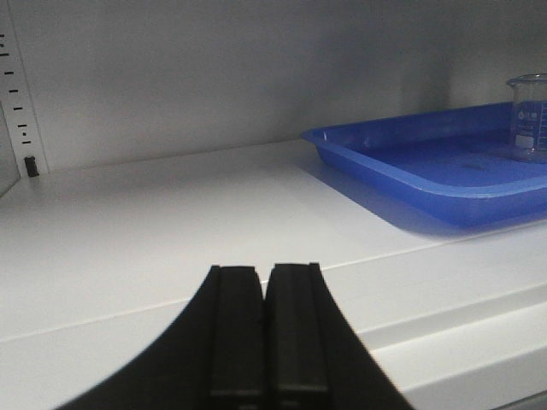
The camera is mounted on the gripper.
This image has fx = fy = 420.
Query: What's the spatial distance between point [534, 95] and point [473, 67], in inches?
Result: Just about 10.8 inches.
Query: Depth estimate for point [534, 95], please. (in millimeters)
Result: 393 millimeters from the camera.
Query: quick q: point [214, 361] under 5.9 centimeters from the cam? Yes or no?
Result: No
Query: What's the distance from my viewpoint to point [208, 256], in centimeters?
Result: That's 26.3 centimeters.
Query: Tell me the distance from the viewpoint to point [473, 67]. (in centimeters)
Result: Around 64.2 centimeters.
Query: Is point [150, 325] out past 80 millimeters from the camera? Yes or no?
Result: Yes
